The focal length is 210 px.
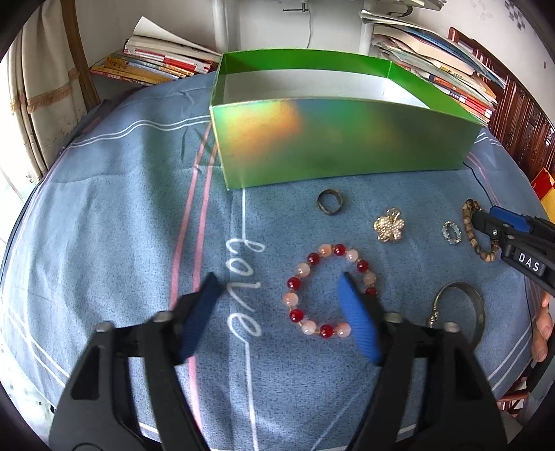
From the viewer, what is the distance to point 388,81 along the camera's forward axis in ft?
0.910

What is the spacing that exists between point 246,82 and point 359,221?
10.11 inches

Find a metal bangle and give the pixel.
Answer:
(461, 308)

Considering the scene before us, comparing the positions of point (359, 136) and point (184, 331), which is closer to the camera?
point (184, 331)

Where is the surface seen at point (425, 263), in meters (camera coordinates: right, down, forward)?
(0.112, 0.032, 0.131)

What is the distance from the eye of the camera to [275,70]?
0.847 ft

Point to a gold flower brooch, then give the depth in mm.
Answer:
(389,226), 136 mm

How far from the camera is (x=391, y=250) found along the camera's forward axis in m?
0.139

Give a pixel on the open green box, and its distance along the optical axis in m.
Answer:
(340, 146), 0.148 m

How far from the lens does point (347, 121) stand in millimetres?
130

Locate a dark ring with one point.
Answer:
(330,202)

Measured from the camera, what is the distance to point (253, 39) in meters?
0.408

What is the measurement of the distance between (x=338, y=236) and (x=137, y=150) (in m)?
0.238

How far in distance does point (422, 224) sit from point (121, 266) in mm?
246

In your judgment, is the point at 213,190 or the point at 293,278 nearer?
the point at 293,278

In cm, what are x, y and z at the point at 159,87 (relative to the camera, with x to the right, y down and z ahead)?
(-24.8, -28.1, 33.6)

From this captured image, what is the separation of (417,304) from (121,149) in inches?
13.94

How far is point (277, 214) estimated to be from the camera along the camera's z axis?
15.6 centimetres

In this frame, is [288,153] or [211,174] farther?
[211,174]

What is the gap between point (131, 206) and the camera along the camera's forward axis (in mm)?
162

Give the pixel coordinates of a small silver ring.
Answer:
(452, 232)

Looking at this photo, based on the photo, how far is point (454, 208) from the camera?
0.530 ft
